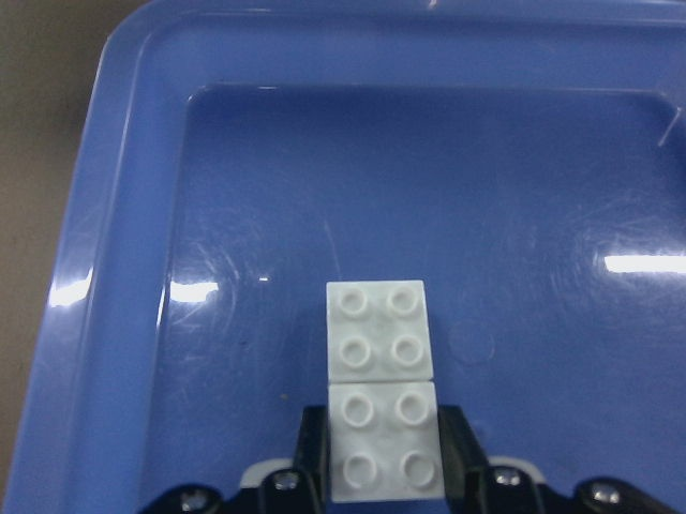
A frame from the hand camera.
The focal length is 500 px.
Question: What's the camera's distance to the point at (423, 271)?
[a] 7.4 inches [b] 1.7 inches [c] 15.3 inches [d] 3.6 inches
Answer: [a]

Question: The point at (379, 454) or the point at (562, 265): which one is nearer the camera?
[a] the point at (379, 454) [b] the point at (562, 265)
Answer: [a]

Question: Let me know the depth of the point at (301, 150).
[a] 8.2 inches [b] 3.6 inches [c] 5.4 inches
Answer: [a]

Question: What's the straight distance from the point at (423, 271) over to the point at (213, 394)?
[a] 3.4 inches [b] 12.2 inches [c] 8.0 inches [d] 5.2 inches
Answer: [a]

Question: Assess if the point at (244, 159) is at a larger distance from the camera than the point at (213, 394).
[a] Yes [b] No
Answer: [a]

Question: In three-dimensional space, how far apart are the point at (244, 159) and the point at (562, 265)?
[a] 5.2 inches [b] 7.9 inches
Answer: [a]

